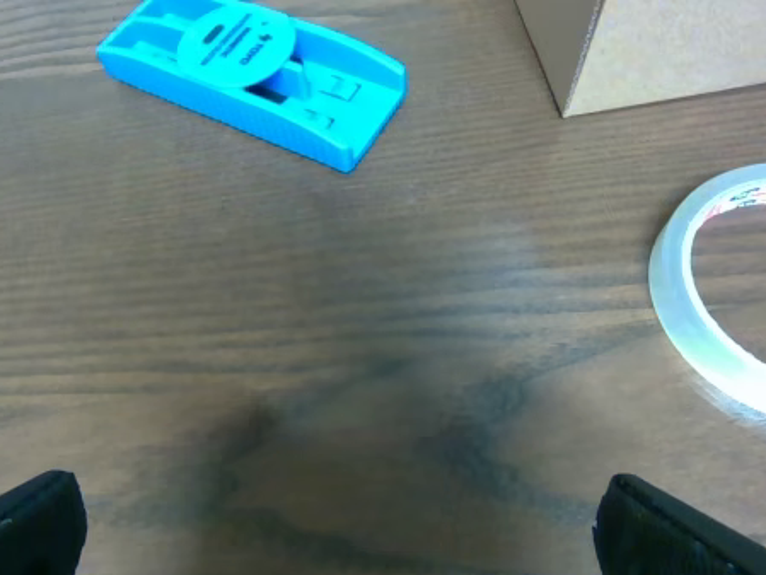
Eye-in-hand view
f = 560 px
To aim the arm at the blue case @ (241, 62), jog it four centimetres to the left and six centimetres up.
Along the gripper's pointing direction, the blue case lies ahead of the fingertips by nineteen centimetres.
